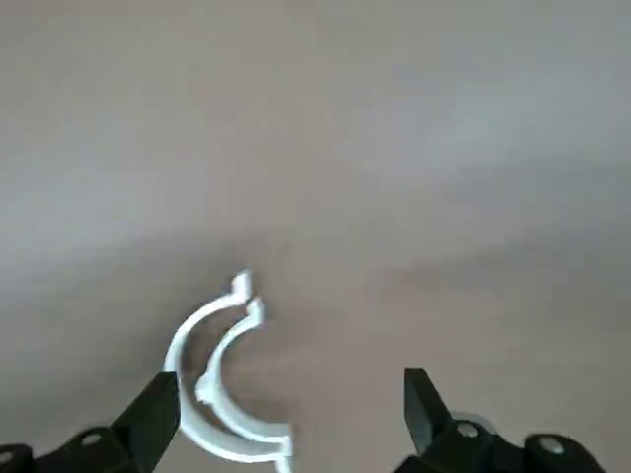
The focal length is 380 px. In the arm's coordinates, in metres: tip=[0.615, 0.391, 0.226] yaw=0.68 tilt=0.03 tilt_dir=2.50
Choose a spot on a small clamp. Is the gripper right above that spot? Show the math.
Small clamp: pixel (216, 366)
Where the gripper would land: (311, 273)
Gap right in the image ≈ -0.097 m
Gap up in the image ≈ -0.094 m
Image right, in the arm's axes = (cos(yaw), sin(yaw)) = (cos(0.68), sin(0.68)) = (0.778, 0.629)
Image up, in the arm's axes = (-sin(yaw), cos(yaw)) = (-0.629, 0.778)
Move = gap right × image right + gap up × image up = -0.097 × (0.778, 0.629) + (-0.094) × (-0.629, 0.778) = (-0.016, -0.134) m
New position = tip + move = (0.615, 0.391) + (-0.016, -0.134) = (0.599, 0.257) m
Length of the move = √((-0.016)² + (-0.134)²) = 0.135 m
Lined up (within 0.02 m)? 0.135 ≥ 0.02, so no
